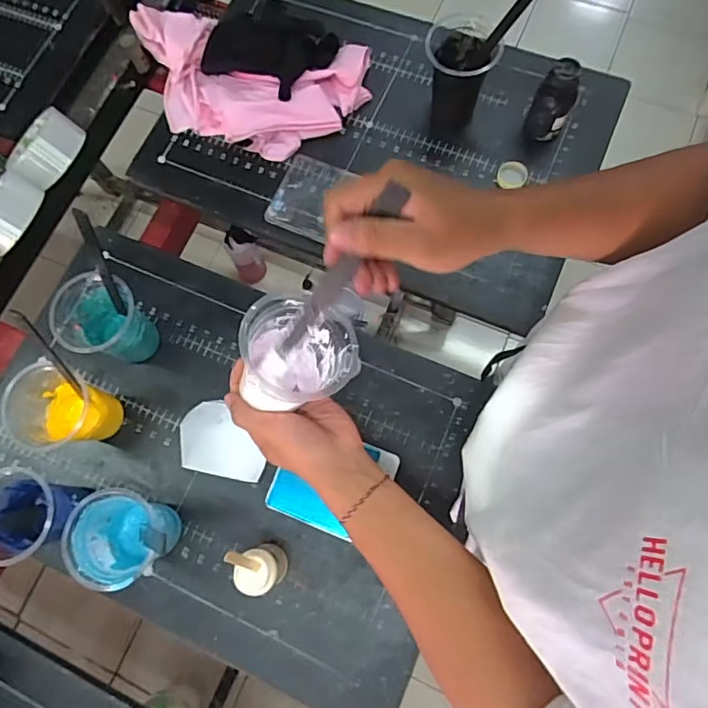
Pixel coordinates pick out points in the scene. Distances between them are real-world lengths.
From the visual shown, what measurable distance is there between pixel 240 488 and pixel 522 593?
36.1 cm

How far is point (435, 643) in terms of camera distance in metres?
0.39

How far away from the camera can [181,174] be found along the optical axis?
0.72m

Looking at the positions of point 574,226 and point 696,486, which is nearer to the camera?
point 696,486

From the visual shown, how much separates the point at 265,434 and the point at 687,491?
11.80 inches

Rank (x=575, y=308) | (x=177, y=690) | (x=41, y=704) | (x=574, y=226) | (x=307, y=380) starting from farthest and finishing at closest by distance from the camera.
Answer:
(x=177, y=690) → (x=41, y=704) → (x=307, y=380) → (x=575, y=308) → (x=574, y=226)

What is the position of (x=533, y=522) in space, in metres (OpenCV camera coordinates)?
(0.121, 0.114, 0.366)

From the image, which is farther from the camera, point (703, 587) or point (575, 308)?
point (575, 308)

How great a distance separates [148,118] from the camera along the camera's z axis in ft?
5.30

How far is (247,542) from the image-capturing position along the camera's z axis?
0.60 metres

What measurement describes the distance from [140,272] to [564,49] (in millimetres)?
1644

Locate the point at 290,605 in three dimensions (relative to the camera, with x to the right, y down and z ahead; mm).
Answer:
(-70, 276, 584)

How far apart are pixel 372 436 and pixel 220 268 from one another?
1052 millimetres

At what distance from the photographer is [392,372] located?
0.64 meters

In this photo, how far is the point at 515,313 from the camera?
0.66 metres

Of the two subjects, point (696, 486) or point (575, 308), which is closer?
point (696, 486)

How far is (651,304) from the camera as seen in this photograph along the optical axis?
13.66 inches

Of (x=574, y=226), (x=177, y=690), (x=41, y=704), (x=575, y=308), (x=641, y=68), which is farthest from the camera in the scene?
(x=641, y=68)

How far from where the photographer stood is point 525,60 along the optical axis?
70.0 centimetres

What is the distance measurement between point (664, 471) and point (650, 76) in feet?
5.22

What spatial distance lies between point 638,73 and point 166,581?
66.33 inches

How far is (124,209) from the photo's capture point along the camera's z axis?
5.290ft

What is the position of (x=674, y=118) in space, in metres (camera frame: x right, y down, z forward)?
(0.870, -0.639, 1.459)
